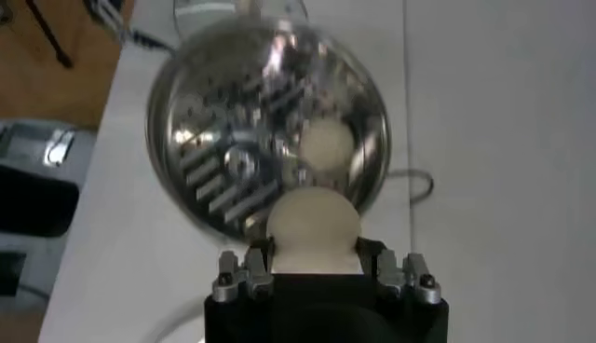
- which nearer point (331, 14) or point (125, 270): point (125, 270)
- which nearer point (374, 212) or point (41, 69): point (374, 212)
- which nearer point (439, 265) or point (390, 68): point (439, 265)
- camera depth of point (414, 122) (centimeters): 67.9
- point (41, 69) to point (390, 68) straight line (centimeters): 147.5
